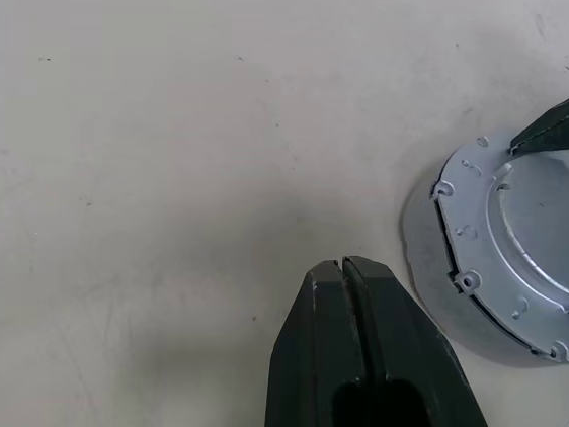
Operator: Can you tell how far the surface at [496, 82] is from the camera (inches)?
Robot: about 8.9 in
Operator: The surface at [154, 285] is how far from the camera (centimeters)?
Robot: about 13.4 cm
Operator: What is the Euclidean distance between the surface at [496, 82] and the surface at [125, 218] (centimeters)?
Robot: about 21.1 cm
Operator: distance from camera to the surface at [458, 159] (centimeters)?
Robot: about 15.4 cm
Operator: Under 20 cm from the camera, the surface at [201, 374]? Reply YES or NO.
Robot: YES
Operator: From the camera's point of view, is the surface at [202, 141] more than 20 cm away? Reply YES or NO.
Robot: NO
